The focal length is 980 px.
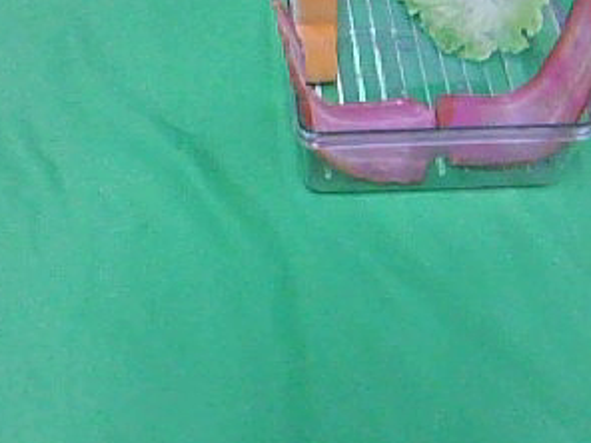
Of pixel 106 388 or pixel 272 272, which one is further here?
pixel 272 272

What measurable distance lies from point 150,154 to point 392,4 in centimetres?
16.5

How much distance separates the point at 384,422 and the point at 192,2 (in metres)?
0.25

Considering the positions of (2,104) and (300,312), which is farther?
(2,104)

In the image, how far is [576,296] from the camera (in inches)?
17.36

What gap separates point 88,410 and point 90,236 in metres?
0.08

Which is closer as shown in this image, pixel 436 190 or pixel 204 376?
pixel 204 376

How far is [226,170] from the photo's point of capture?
1.541 ft

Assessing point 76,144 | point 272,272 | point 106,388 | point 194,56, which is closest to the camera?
point 106,388

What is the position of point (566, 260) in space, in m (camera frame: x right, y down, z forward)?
(0.121, 0.017, 0.451)

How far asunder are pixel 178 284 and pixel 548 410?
16.1cm

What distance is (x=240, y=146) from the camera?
1.570 ft

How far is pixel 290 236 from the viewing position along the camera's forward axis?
0.45m

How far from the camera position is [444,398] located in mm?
413

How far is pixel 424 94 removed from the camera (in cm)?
50.2

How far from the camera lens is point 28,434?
1.303ft

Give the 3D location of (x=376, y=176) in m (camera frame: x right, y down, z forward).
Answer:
(0.038, -0.021, 0.462)

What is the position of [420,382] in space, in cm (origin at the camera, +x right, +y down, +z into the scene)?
(5.1, 6.5, 41.6)

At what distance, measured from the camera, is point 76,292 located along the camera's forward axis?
432 millimetres

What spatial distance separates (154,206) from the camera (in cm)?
45.8

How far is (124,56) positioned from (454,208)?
18.7 cm

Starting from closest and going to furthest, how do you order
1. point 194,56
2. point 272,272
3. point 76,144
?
point 272,272 < point 76,144 < point 194,56

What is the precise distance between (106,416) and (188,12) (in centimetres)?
22.8
